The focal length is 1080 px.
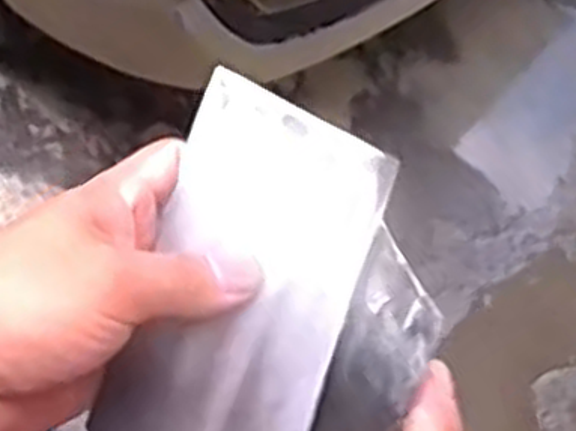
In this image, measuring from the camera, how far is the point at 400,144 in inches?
58.57

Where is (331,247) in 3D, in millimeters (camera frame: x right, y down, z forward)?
(15, 11, 385)

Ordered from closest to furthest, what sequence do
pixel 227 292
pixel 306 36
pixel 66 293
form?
pixel 66 293 → pixel 227 292 → pixel 306 36

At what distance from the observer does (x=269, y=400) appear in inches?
14.94

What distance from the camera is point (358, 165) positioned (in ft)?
1.280

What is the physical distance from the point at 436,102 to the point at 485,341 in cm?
34.4

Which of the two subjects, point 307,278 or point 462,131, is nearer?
point 307,278

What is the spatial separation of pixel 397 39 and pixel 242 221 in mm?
1213

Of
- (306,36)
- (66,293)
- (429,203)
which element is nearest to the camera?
(66,293)

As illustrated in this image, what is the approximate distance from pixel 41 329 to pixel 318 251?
104 mm

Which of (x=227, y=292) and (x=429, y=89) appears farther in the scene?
(x=429, y=89)

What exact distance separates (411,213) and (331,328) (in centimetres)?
109.5

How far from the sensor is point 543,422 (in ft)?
4.779

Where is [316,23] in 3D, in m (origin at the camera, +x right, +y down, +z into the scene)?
(0.027, -0.181, 1.016)

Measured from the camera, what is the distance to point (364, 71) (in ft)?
5.055

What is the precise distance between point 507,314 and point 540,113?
30.1 centimetres

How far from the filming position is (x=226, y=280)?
1.236 feet

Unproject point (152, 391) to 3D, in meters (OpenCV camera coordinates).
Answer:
(-0.048, 0.063, 0.385)

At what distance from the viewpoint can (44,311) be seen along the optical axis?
0.334 metres

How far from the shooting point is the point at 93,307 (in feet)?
1.099

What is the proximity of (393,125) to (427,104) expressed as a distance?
0.202ft

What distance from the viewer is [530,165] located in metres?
1.490

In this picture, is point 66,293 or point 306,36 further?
point 306,36
